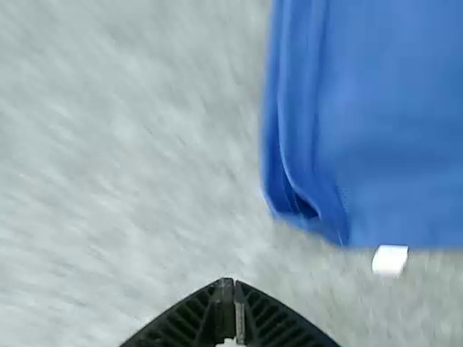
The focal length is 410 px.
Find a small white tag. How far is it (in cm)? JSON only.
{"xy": [390, 259], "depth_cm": 21.2}
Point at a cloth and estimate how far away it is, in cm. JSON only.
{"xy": [407, 107], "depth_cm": 18.6}
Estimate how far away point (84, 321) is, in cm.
23.2
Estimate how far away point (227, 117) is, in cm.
19.0
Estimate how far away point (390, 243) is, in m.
0.208
